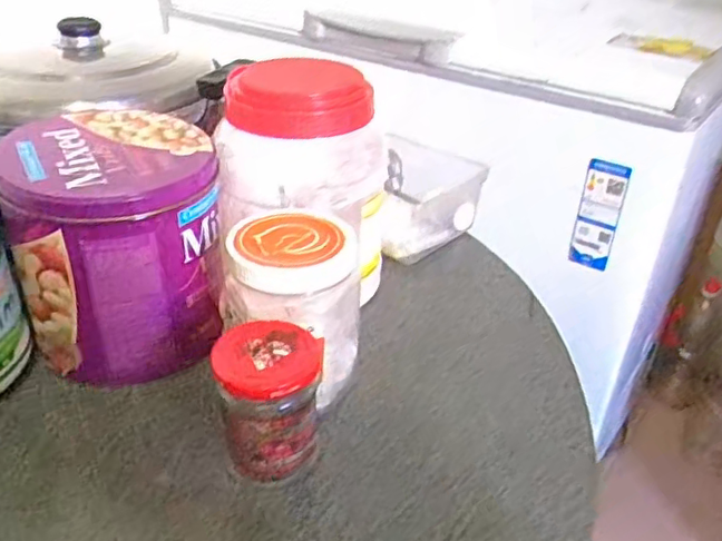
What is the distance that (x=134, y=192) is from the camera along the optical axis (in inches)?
17.63

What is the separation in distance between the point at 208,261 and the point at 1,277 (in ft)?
0.461

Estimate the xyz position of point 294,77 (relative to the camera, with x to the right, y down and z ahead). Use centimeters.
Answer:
(-5.1, -15.0, 52.9)

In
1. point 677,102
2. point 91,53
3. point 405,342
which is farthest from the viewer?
point 677,102

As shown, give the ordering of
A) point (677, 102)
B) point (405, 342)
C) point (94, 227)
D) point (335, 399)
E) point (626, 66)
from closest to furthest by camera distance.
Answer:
point (94, 227)
point (335, 399)
point (405, 342)
point (677, 102)
point (626, 66)

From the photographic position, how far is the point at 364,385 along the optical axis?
1.699 feet

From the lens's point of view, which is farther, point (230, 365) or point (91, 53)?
point (91, 53)

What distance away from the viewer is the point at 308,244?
0.451 m

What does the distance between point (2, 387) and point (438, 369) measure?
1.052ft

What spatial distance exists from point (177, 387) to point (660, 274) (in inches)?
48.33

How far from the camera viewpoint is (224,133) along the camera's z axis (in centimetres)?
52.6

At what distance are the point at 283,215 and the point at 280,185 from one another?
59 mm

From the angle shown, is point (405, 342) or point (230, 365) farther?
point (405, 342)

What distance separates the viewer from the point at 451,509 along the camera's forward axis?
42.4 centimetres

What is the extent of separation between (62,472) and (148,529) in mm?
77

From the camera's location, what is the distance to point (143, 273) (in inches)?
18.40

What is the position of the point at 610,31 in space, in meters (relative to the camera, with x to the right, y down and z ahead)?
(0.409, -0.392, 1.122)

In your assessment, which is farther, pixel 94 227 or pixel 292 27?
pixel 292 27

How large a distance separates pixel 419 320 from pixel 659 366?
120.0 cm

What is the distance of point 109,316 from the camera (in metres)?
0.473

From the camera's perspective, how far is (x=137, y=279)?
46.7 cm

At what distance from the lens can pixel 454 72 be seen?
110.6cm

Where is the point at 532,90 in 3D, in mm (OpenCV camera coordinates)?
(263, -276, 1050)
